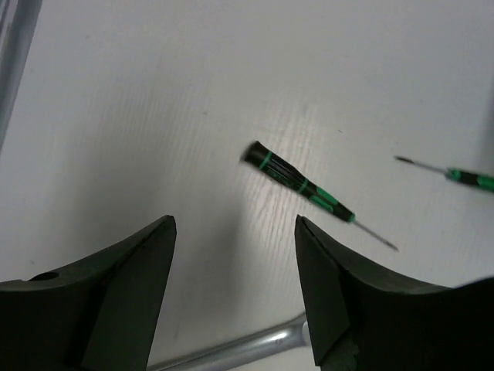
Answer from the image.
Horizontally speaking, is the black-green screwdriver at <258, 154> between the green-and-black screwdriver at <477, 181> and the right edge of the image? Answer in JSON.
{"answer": "no"}
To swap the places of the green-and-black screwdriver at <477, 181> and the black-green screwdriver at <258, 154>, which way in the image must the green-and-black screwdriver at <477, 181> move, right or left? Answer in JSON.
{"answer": "left"}
